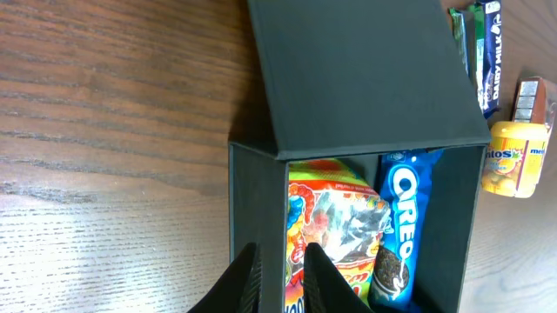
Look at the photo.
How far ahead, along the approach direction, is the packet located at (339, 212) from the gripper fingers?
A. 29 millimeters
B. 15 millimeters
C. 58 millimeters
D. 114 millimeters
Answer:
D. 114 millimeters
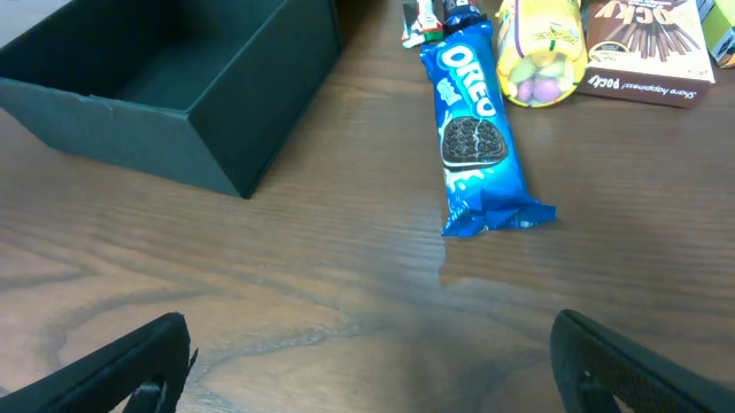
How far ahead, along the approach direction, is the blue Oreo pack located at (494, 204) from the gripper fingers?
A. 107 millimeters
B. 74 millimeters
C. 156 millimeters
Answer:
A. 107 millimeters
